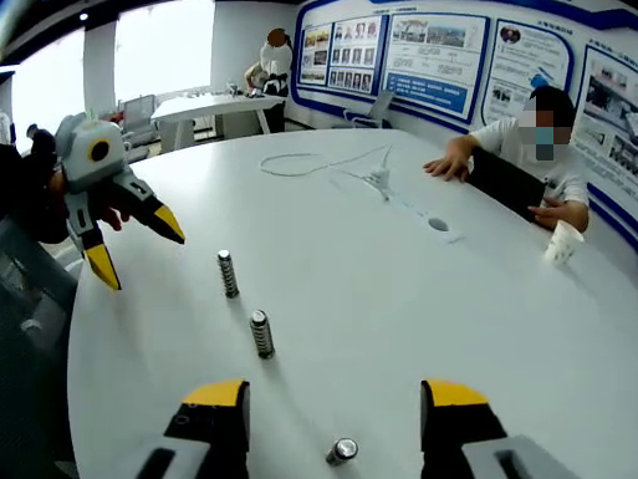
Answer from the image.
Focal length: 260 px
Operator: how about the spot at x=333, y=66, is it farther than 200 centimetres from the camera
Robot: yes
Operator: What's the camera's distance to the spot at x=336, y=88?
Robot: 331.4 centimetres
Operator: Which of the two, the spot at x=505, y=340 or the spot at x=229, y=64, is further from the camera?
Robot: the spot at x=229, y=64
